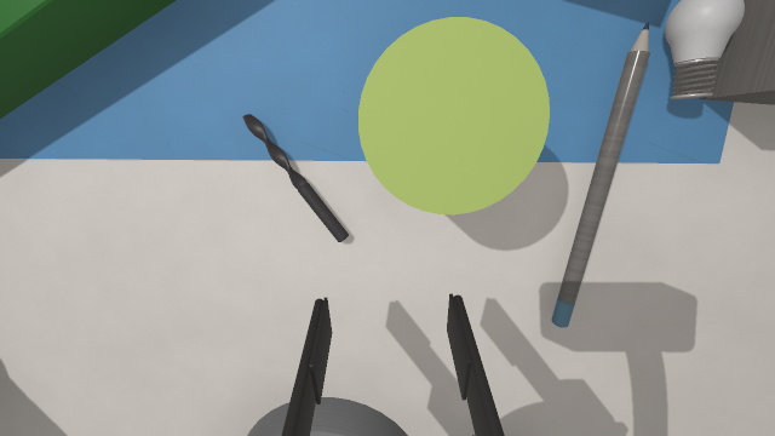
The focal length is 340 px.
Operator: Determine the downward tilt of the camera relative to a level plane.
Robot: 76°
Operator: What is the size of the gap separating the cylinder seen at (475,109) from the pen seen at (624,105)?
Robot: 5 centimetres
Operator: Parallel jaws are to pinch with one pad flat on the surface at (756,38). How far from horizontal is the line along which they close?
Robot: 0°
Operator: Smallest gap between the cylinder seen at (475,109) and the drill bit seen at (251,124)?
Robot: 4 centimetres
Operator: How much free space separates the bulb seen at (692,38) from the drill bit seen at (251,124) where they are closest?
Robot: 15 centimetres
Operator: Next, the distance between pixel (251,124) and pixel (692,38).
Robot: 18 centimetres
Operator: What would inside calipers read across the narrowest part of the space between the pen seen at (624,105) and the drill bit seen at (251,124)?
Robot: 11 centimetres
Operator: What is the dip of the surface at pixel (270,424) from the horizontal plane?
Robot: 90°
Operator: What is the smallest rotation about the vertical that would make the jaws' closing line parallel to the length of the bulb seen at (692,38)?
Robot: 89°
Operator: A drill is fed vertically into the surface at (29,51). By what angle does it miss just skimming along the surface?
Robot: 0°
